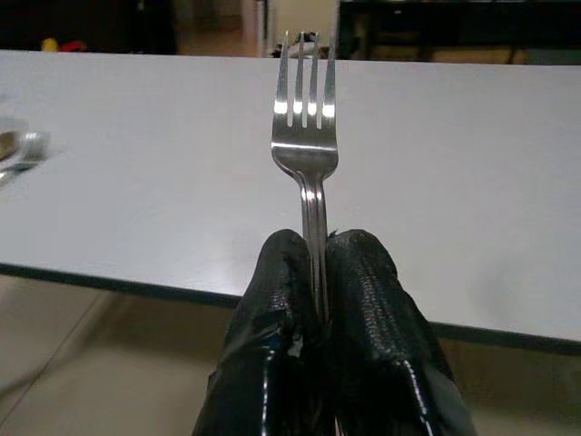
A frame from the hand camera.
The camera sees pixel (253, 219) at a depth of 30.3 centimetres.
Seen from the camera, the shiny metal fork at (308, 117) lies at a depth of 12.5 centimetres.
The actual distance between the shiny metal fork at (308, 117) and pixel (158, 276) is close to 17.8 centimetres.
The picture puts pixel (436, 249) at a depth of 27.3 centimetres.
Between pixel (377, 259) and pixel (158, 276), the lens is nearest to pixel (377, 259).
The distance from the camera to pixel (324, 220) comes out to 10.9 centimetres.
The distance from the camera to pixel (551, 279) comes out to 25.0 centimetres.
